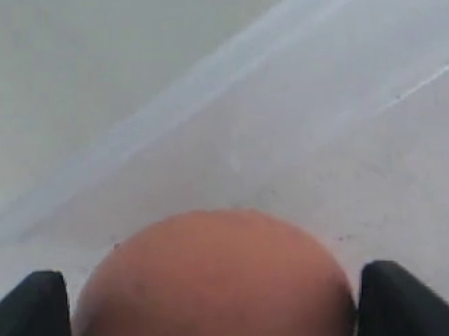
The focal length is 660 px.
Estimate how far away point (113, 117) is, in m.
0.18
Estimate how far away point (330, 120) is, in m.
0.15
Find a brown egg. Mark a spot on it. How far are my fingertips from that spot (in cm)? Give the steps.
Where the fingertips would meet: at (212, 317), depth ≈ 12.0 cm
Brown egg: at (215, 319), depth ≈ 10.9 cm
Ahead = object depth − fingertip depth = 10.9 − 12.0 = -1.1 cm
Right of the fingertips ≈ 0.0 cm
Down from the fingertips ≈ -0.3 cm
Total distance = √(ahead² + right² + down²) = √((-1.1)² + 0.0² + (-0.3)²) = 1.1 cm
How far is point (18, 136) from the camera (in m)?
0.19
